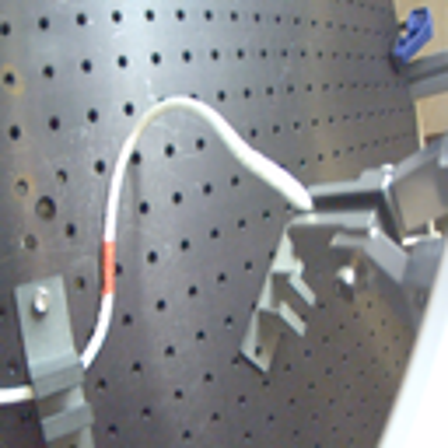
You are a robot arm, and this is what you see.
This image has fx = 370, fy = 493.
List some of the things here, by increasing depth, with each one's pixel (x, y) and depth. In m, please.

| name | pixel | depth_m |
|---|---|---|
| gray cable clip bracket | [54, 369] | 0.166 |
| gray cable clip bracket | [274, 313] | 0.263 |
| blue clamp | [418, 26] | 0.415 |

